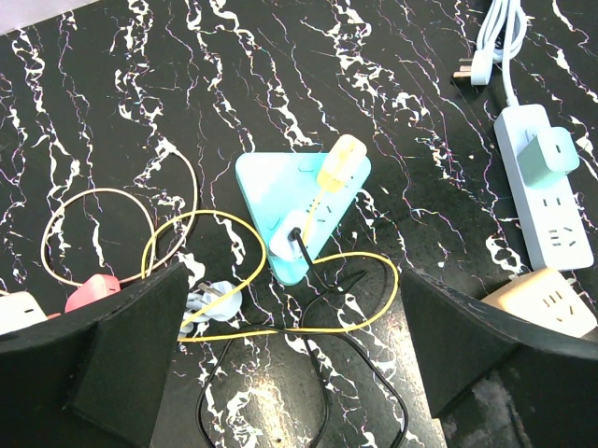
the white plug at [290, 233] camera distance (mm) = 294
the pink plug at [89, 291] distance from viewpoint (mm) = 344
the white power strip at [542, 188] → the pink plug at [89, 291] length (mm) = 446
measured depth of the teal triangular strip at [281, 196] (mm) = 349
distance from camera to the orange cube socket at [548, 303] (mm) = 291
the yellow plug at [339, 161] ↔ the orange cube socket at [548, 303] distance (mm) = 206
the yellow plug at [339, 161] distance from lens (mm) = 314
range to the white power strip at [542, 188] (mm) = 348
